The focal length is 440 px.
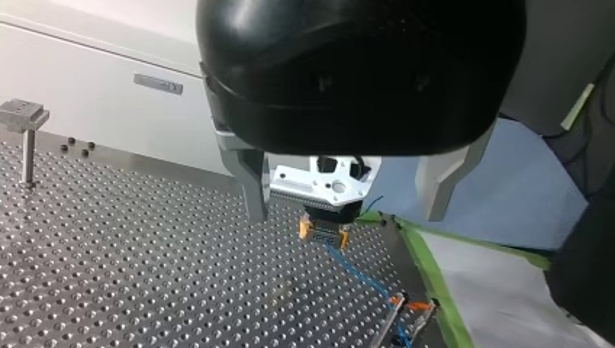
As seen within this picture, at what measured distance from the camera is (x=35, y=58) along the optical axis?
1.043 metres

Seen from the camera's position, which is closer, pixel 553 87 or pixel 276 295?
pixel 276 295

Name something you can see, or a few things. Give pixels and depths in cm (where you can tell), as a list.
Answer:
- orange clip (414,305)
- square-topped post (26,137): 52.0 cm

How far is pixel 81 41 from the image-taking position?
1.037m

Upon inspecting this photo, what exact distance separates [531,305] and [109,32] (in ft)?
3.657

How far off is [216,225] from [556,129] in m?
1.015

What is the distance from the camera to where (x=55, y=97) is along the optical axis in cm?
109.3

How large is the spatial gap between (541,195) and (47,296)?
3.218 ft

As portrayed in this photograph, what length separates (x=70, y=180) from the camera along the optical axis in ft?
1.961

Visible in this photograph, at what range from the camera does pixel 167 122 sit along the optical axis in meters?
1.154

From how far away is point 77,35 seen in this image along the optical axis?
1032mm

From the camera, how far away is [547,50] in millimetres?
1152

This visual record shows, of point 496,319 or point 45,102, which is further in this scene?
point 45,102

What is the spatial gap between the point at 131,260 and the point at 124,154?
0.264m

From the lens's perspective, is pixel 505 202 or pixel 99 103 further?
pixel 99 103

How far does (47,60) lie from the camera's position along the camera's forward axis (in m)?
1.047

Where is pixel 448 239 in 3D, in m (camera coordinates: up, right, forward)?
(-0.098, 0.256, 0.828)

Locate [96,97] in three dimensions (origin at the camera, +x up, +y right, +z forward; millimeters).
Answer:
(224, -538, 1103)
